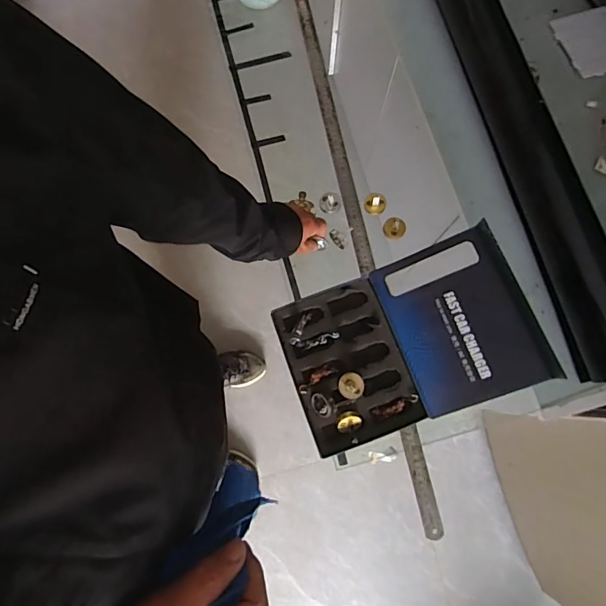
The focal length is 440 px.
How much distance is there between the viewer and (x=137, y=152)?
31.7cm

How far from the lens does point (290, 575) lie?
1.36 meters

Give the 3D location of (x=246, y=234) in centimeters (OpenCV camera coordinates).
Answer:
(-7.6, -9.3, 57.1)

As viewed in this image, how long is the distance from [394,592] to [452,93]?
1.33 metres

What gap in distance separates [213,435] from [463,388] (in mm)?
430

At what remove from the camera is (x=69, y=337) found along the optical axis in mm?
227

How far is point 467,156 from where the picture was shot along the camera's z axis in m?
0.82

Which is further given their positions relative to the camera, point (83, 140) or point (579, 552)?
point (579, 552)

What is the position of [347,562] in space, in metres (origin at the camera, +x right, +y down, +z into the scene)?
(0.128, 0.757, 1.370)

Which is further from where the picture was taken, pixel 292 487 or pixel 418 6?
pixel 292 487

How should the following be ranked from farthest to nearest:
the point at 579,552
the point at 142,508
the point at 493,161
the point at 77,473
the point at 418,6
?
1. the point at 579,552
2. the point at 418,6
3. the point at 493,161
4. the point at 142,508
5. the point at 77,473

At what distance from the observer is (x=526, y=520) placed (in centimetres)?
125.3

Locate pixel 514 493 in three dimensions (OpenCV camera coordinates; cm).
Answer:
(57.9, 51.4, 126.2)

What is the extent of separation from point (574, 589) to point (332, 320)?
94.4 centimetres

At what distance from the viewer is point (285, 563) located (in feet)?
4.48

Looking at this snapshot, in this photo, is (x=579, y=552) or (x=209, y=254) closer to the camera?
(x=579, y=552)

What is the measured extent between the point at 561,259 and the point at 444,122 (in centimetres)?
34.7

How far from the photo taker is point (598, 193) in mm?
828

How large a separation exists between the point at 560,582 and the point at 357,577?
52.9 centimetres

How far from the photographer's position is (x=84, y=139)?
0.832 feet

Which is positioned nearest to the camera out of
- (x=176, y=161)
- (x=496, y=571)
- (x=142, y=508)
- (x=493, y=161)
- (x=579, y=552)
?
(x=142, y=508)

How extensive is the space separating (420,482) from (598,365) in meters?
0.33

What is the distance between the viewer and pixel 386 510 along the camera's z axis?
1.39 metres
